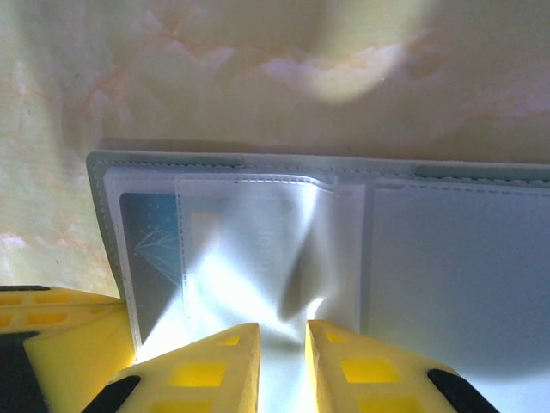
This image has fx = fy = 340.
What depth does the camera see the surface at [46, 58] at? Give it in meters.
0.115 m

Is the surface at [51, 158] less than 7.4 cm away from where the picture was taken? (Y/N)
N

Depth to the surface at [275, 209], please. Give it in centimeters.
8.6 cm

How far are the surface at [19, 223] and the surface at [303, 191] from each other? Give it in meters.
0.140 m

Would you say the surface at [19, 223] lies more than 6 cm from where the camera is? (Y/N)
Y

